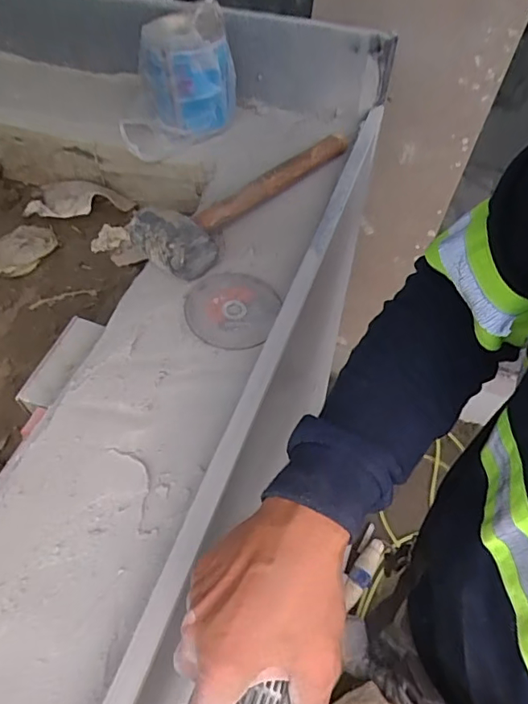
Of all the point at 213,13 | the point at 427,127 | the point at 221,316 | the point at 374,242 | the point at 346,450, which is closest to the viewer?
the point at 346,450

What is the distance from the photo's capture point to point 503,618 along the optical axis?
292 millimetres

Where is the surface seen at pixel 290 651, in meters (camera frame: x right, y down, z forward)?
(0.014, 0.157, 0.263)

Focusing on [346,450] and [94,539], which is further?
[94,539]

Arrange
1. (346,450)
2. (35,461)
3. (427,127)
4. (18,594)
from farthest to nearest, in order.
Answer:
(427,127), (35,461), (18,594), (346,450)

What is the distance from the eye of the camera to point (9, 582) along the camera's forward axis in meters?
0.39

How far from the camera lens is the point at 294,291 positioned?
52.4 centimetres

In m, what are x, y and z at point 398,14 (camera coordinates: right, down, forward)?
(0.208, -0.521, 0.772)

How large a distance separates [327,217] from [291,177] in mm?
103

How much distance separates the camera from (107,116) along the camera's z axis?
2.583ft

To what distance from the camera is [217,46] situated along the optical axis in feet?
2.18

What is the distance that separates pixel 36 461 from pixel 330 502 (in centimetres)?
28.9

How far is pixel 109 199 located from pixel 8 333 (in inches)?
10.24

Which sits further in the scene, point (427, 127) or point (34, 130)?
point (427, 127)

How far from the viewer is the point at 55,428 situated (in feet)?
1.51

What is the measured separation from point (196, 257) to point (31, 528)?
0.990ft

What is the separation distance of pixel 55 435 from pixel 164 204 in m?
0.48

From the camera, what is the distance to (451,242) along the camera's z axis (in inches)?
13.52

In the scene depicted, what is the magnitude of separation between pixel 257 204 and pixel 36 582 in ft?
1.52

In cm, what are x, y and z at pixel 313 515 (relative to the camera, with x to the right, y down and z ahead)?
(2.8, 9.2, 28.1)

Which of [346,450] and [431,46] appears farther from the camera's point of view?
[431,46]

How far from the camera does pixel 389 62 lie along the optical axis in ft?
2.29

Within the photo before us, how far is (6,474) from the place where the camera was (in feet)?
1.44
